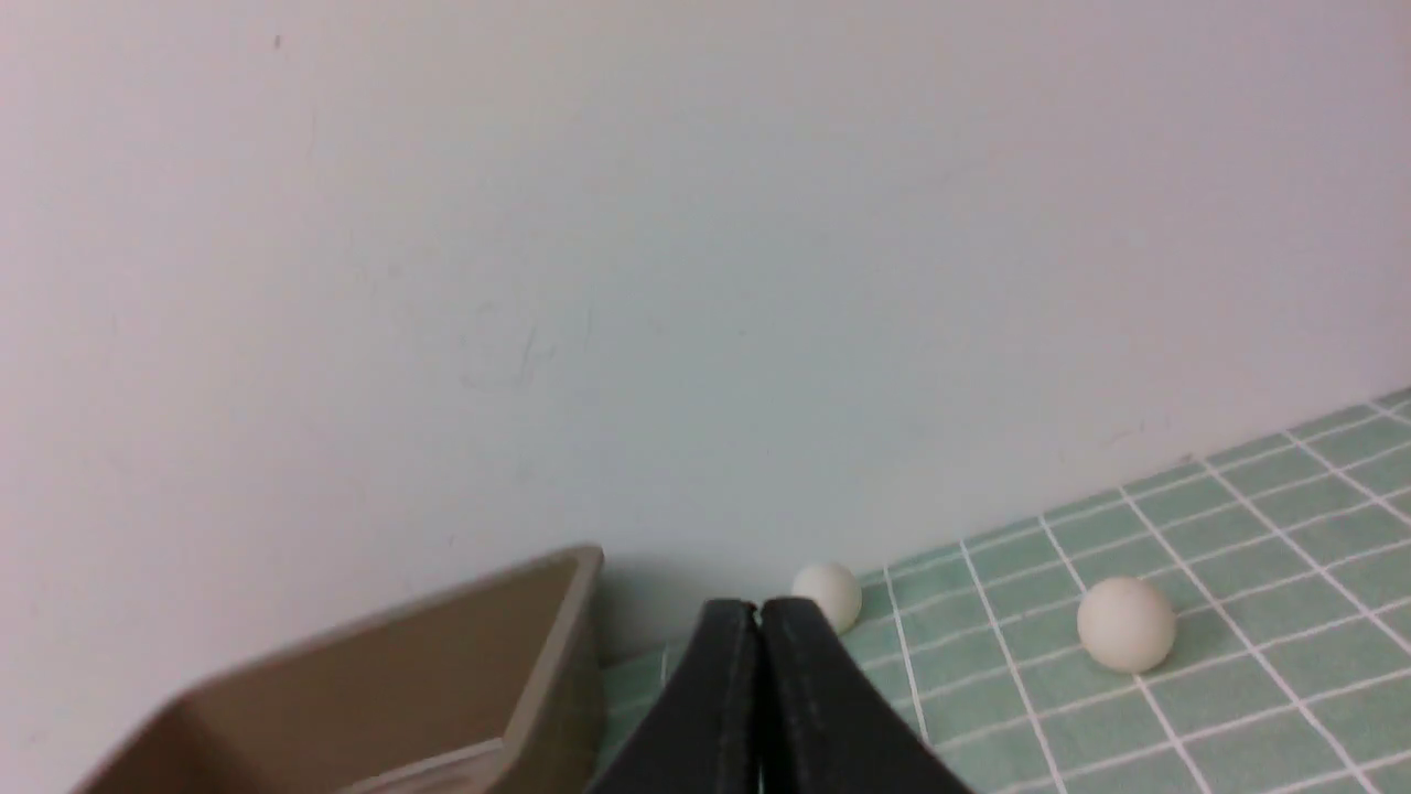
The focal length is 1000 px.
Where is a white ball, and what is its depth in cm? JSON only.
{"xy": [1124, 610], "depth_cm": 43.4}
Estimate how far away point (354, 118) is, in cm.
52.2
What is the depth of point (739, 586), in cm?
62.6
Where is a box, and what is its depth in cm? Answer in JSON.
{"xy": [438, 701], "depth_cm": 61.2}
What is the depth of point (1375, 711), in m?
0.375
